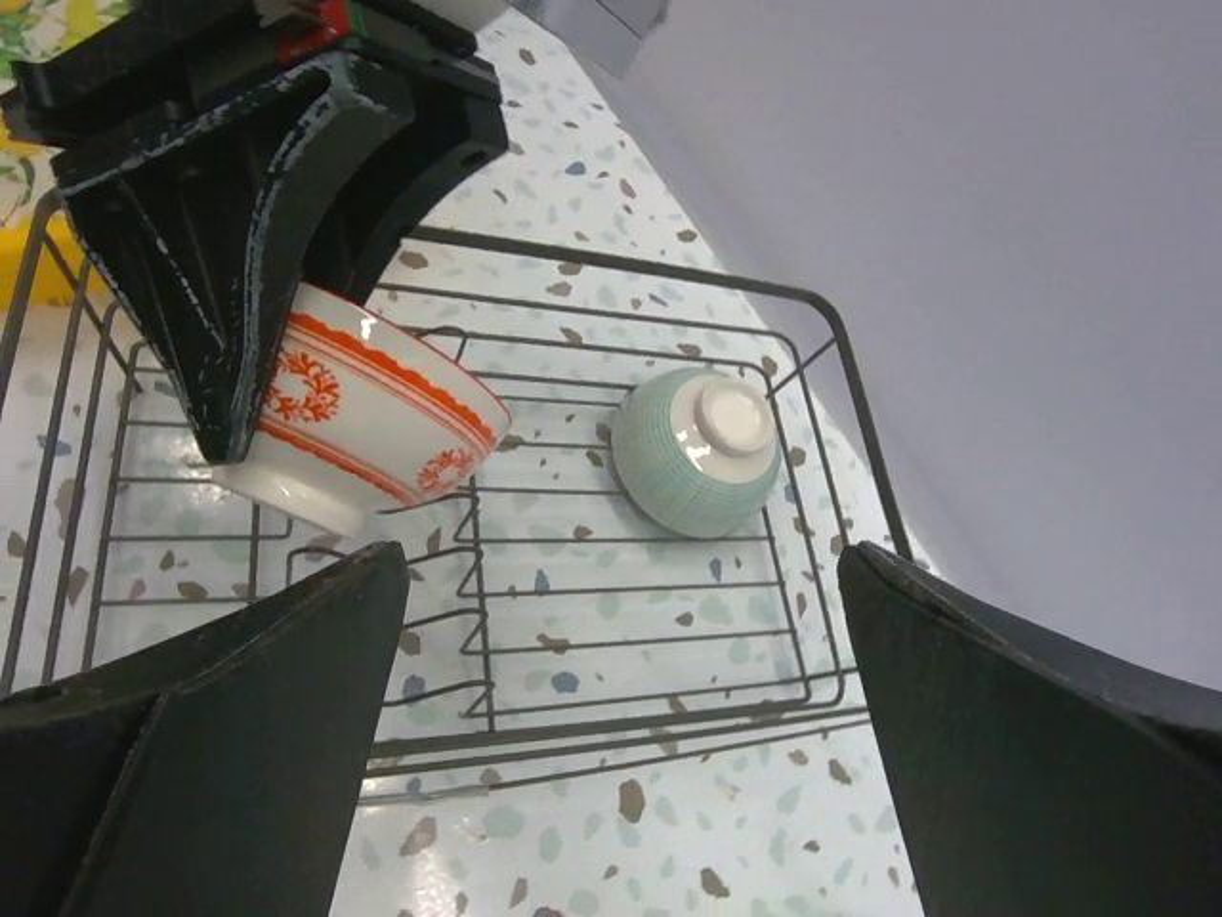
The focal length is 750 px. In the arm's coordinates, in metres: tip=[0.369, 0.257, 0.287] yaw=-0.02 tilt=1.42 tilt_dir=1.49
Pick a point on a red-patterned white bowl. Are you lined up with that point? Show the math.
Red-patterned white bowl: pixel (375, 425)
Spot straight below the gripper: (404, 764)
Offset right in the picture ≈ -0.048 m
Offset up in the picture ≈ 0.061 m
Picture right, in the arm's axes = (cos(yaw), sin(yaw)) = (cos(-0.02), sin(-0.02)) = (1.000, -0.020)
Picture up, in the arm's axes = (-sin(yaw), cos(yaw)) = (0.020, 1.000)
Move = offset right · picture right + offset up · picture up = -0.048 · (1.000, -0.020) + 0.061 · (0.020, 1.000) = (-0.047, 0.062) m
Goal = tip + move = (0.369, 0.257) + (-0.047, 0.062) = (0.322, 0.319) m
Length of the move = √((-0.047)² + 0.062²) = 0.078 m
Lined up (within 0.02 m)? 0.078 ≥ 0.02, so no
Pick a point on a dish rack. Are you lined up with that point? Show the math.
Dish rack: pixel (579, 640)
Spot straight below the gripper: (404, 764)
Offset right in the picture ≈ 0.087 m
Offset up in the picture ≈ 0.072 m
Picture right, in the arm's axes = (cos(yaw), sin(yaw)) = (cos(-0.02), sin(-0.02)) = (1.000, -0.020)
Picture up, in the arm's axes = (-sin(yaw), cos(yaw)) = (0.020, 1.000)
Move = offset right · picture right + offset up · picture up = 0.087 · (1.000, -0.020) + 0.072 · (0.020, 1.000) = (0.088, 0.070) m
Goal = tip + move = (0.369, 0.257) + (0.088, 0.070) = (0.457, 0.327) m
Length of the move = √(0.088² + 0.070²) = 0.112 m
Lined up (within 0.02 m)? 0.112 ≥ 0.02, so no
